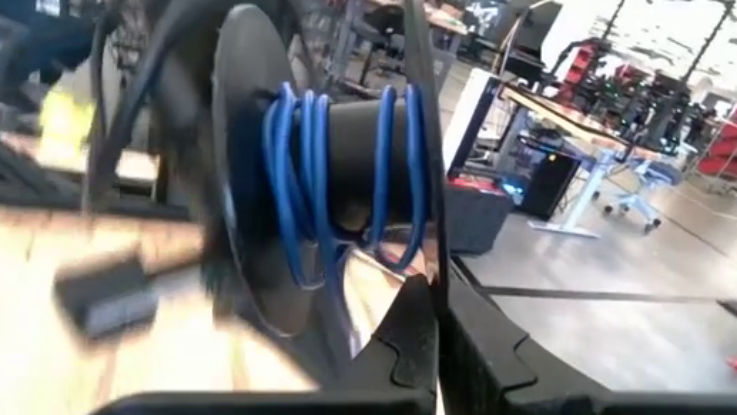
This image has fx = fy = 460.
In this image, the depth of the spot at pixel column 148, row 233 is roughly 565 millimetres.
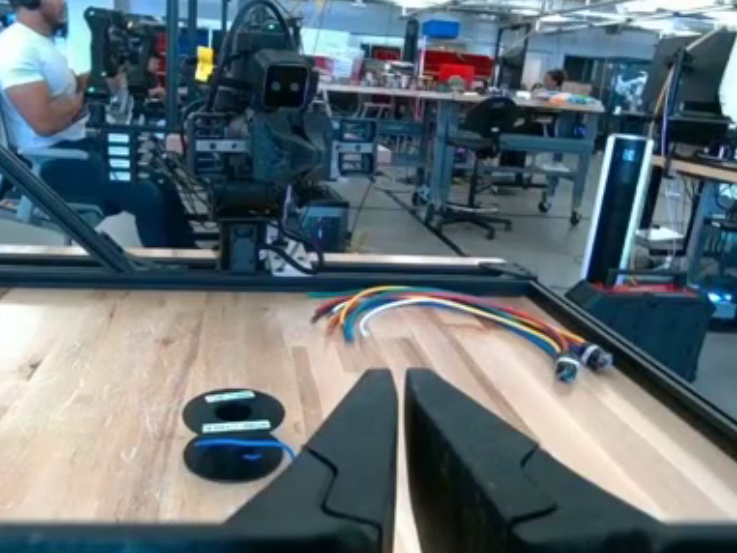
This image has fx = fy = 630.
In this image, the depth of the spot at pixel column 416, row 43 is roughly 4858 millimetres.
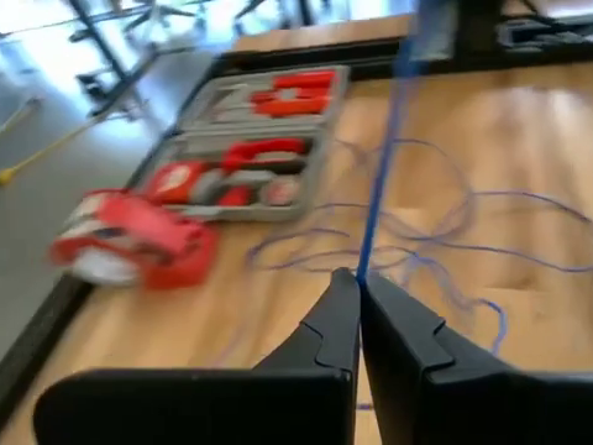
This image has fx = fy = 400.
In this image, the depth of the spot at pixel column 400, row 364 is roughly 64 millimetres.
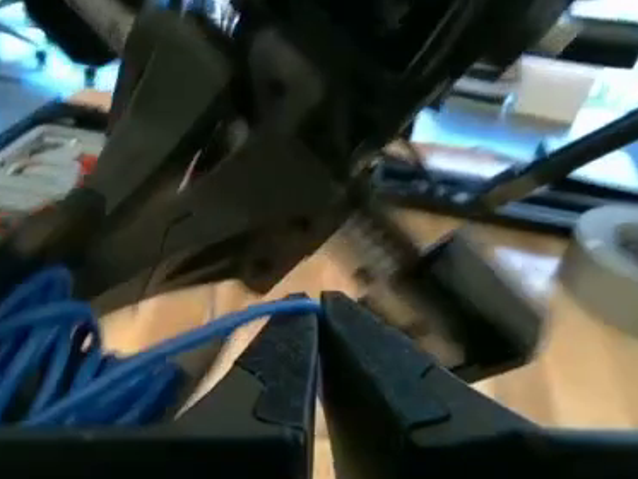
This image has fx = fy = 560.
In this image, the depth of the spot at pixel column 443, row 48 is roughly 137 millimetres.
